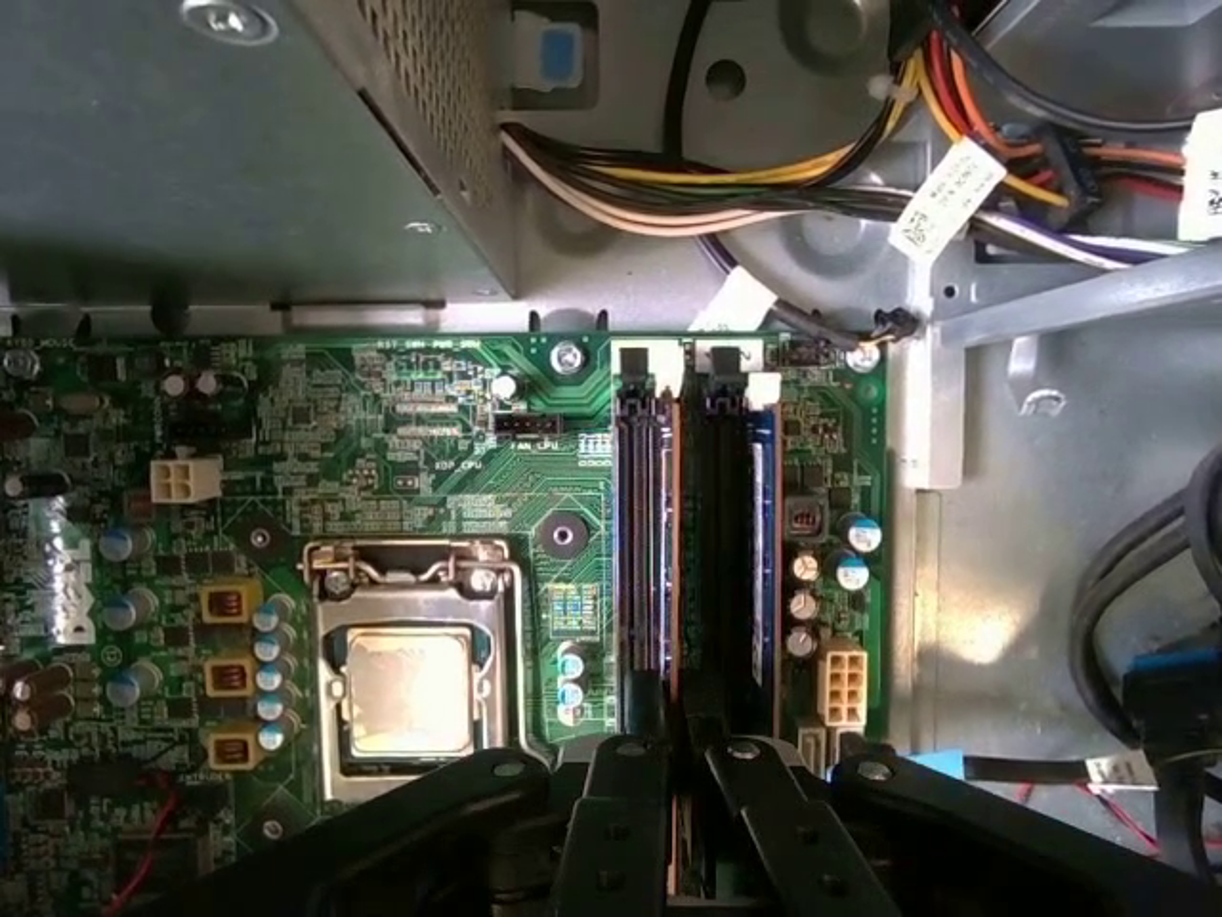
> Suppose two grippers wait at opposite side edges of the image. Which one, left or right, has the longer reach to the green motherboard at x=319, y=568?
Right
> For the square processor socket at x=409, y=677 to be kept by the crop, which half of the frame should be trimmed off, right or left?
Right
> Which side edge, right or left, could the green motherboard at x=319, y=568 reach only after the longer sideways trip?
Right
